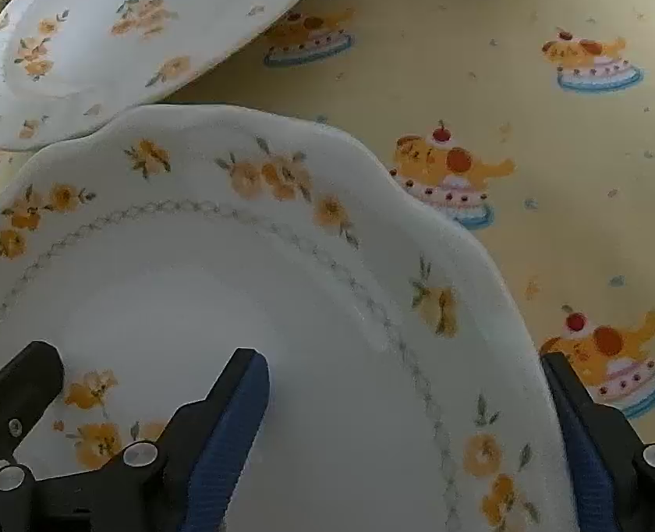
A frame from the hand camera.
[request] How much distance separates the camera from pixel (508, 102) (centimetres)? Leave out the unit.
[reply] 15.2
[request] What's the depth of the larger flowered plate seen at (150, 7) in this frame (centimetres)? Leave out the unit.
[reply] 21.1
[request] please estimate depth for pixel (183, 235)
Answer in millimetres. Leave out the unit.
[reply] 138
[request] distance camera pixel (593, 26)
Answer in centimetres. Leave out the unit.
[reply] 15.8
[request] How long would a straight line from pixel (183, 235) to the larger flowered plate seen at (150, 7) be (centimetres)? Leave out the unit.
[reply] 15.1
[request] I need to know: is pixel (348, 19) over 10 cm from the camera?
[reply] Yes
